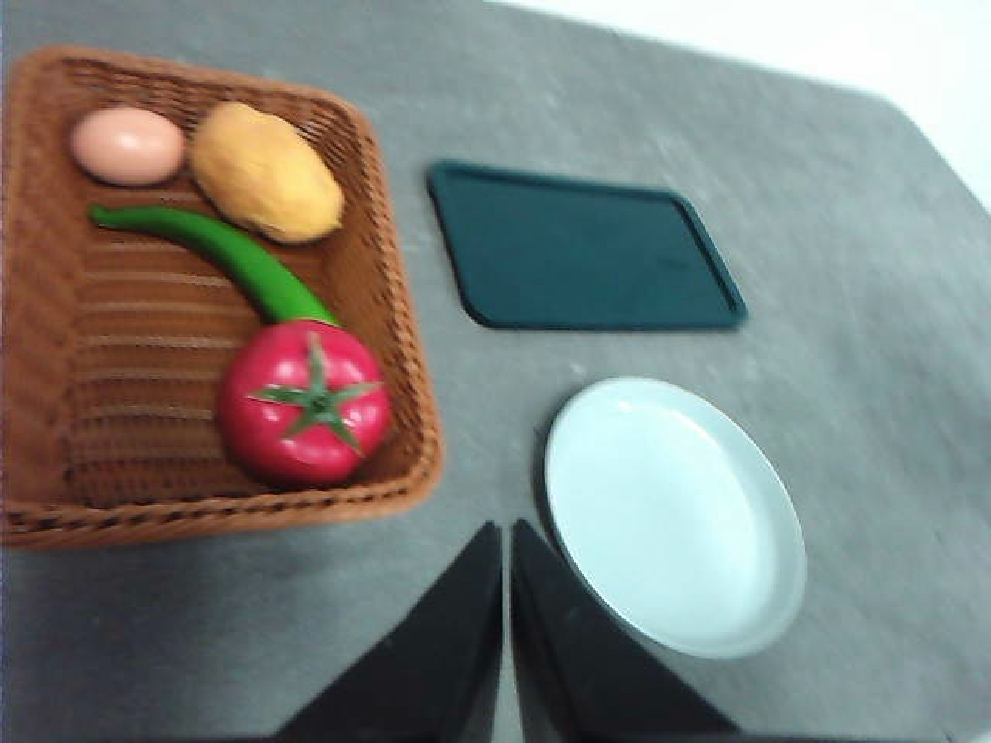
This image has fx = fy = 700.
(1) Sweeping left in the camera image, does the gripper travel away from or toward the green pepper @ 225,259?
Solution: toward
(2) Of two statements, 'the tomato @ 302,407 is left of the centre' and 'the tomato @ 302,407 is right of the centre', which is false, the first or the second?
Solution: the second
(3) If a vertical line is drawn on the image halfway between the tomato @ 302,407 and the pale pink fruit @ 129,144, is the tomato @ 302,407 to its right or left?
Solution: right
